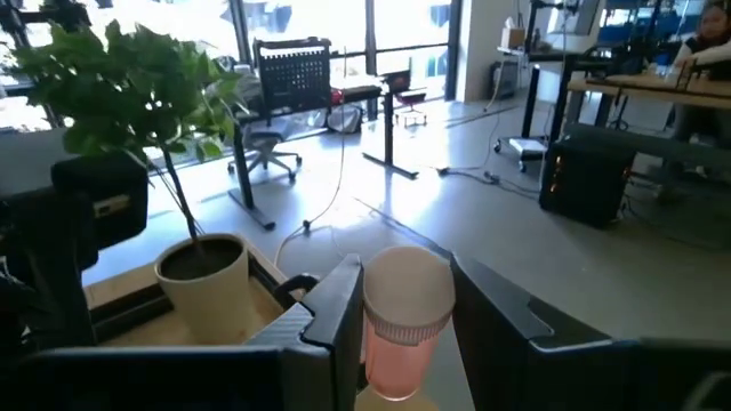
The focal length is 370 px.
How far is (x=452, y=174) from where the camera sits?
3.264m

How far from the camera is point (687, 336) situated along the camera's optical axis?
1623mm

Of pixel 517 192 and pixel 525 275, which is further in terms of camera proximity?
pixel 517 192

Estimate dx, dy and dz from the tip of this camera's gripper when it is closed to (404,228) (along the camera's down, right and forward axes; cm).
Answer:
(13.2, 20.1, 239.1)

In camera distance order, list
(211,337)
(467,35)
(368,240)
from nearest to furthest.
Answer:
(211,337) → (368,240) → (467,35)

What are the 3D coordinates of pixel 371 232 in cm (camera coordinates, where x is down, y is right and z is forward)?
(17.2, -1.1, 247.5)

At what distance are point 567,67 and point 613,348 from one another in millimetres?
3211

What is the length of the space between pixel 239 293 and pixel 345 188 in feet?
8.285

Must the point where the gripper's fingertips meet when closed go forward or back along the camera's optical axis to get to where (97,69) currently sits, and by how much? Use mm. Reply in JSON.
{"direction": "forward", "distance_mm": 268}

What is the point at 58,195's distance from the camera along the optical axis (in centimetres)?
20.0

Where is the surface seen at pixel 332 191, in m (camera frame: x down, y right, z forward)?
(-0.125, -0.333, 3.046)

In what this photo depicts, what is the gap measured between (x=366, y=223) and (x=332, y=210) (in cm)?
31.1

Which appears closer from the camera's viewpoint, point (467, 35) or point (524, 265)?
point (524, 265)

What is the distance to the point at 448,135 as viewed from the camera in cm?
419.0

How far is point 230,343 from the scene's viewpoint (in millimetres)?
586

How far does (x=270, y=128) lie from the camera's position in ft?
10.359

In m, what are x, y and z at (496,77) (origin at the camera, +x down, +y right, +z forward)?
(-1.869, 1.771, 5.326)

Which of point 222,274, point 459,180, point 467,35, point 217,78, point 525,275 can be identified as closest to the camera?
point 217,78

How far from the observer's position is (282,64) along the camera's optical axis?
2153 millimetres

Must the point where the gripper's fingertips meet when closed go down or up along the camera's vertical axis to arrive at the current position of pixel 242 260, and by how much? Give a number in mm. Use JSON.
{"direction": "down", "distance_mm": 63}

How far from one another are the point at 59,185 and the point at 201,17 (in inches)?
157.17

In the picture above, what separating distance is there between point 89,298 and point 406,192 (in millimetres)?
2452

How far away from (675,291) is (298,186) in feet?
8.520

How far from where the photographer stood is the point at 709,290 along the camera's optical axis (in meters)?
1.875

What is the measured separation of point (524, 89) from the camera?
212.17 inches

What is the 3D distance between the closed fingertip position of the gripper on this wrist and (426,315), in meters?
0.017

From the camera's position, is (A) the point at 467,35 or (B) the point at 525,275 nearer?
(B) the point at 525,275
